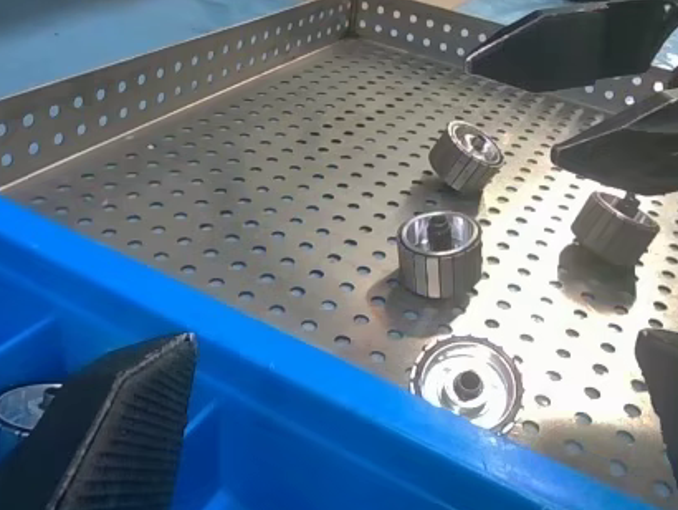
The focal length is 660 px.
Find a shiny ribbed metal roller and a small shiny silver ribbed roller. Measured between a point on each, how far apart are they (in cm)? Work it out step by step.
Shiny ribbed metal roller: at (612, 226), depth ≈ 31.0 cm
Small shiny silver ribbed roller: at (439, 242), depth ≈ 28.9 cm
Offset across the image ≈ 8.7 cm
Depth offset = 31.0 - 28.9 = 2.1 cm
Total distance = sqrt(offset across the image^2 + depth offset^2) = sqrt(8.7^2 + 2.1^2) = 8.9 cm
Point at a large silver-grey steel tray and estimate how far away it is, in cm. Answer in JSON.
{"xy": [248, 158], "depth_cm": 37.0}
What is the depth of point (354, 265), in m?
0.30
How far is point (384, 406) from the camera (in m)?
0.15
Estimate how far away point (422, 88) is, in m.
0.49
